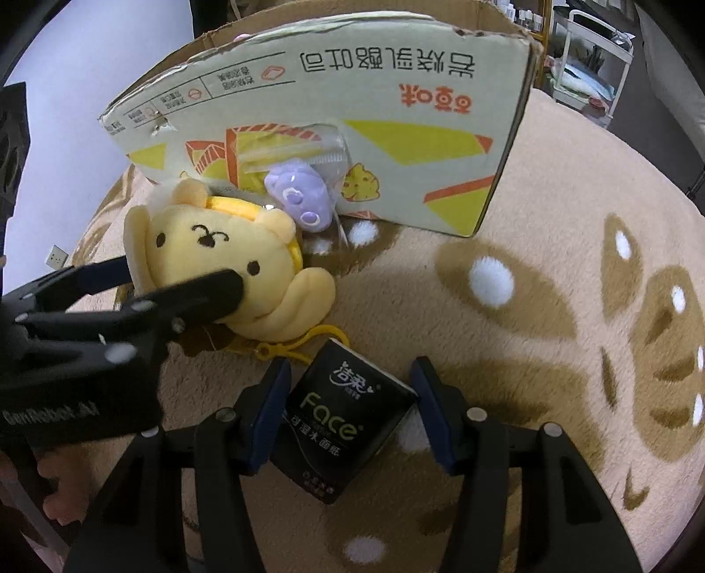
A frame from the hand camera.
Prompt: Point to the plush.
Response: (229, 256)

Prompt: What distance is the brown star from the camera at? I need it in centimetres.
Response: I'd need a view that shows the brown star, and this one doesn't.

Prompt: Point to the black tissue pack, then give the depth in centimetres.
Response: (348, 423), 9.8 centimetres

Prompt: Estimate depth: the point at (331, 252). I need it in centimetres.
Response: 15.3 centimetres

